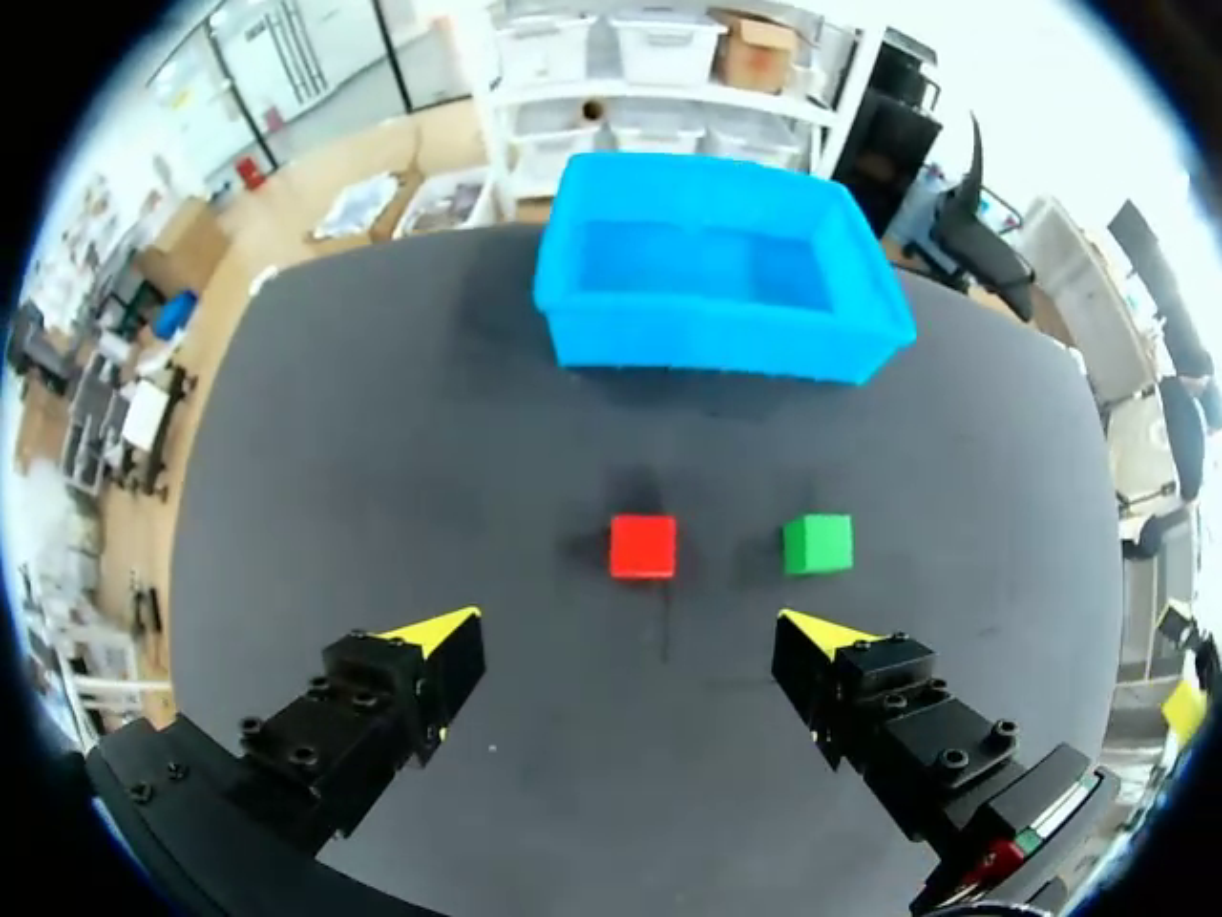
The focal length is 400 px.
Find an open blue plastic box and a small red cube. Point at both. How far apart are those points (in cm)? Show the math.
Open blue plastic box: at (716, 335), depth ≈ 22.1 cm
Small red cube: at (644, 547), depth ≈ 19.6 cm
Difference in the image plane ≈ 12.4 cm
Depth difference = 22.1 − 19.6 = 2.5 cm
Total distance = √(difference in the image plane² + depth difference²) = √(12.4² + 2.5²) = 12.6 cm
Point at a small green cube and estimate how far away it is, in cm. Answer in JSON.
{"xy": [820, 545], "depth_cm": 19.7}
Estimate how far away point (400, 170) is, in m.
1.066
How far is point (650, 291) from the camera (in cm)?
28.0
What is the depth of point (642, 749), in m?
0.188
